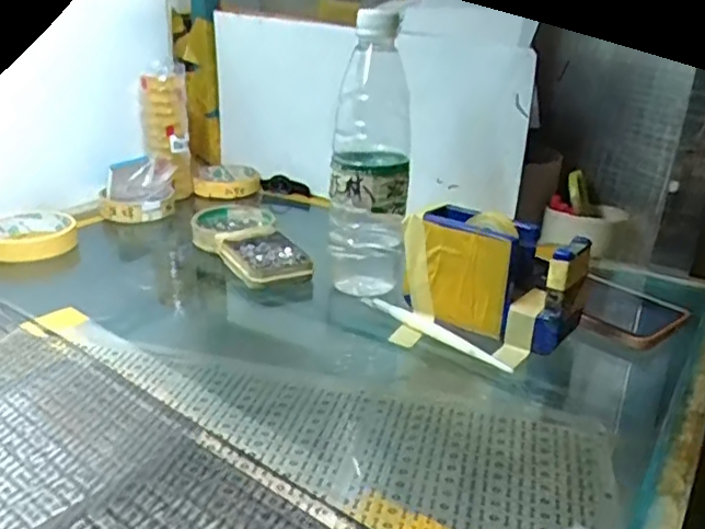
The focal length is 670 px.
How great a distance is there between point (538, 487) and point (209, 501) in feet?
0.55

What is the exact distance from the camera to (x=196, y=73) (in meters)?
0.90

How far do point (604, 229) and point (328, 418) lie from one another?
1.440 ft

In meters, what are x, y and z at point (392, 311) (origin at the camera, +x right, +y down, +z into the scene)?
(0.032, 0.038, 0.543)

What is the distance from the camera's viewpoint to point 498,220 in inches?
19.55

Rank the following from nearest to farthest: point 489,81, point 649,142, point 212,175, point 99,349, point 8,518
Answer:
1. point 8,518
2. point 99,349
3. point 649,142
4. point 489,81
5. point 212,175

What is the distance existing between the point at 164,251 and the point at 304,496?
1.845ft

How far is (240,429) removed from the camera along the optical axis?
38.7cm

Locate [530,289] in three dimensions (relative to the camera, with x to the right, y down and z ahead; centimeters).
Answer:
(13.7, 1.9, 51.7)

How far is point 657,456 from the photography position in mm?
388

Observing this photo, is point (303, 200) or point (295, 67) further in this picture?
point (303, 200)

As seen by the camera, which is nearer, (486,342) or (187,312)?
(486,342)

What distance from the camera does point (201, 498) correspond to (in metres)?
0.33

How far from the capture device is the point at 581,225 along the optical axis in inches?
28.39

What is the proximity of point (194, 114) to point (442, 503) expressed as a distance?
705 mm

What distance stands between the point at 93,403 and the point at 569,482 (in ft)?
0.91

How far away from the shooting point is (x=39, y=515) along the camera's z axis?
1.042 ft

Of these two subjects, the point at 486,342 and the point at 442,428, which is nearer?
the point at 442,428

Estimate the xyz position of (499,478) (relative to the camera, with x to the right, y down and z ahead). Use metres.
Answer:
(0.077, 0.112, 0.352)

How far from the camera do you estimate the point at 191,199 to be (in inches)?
33.75

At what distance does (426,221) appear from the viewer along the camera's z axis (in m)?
0.52

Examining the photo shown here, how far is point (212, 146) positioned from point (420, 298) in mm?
491

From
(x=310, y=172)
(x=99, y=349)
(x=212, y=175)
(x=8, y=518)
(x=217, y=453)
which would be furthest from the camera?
(x=212, y=175)
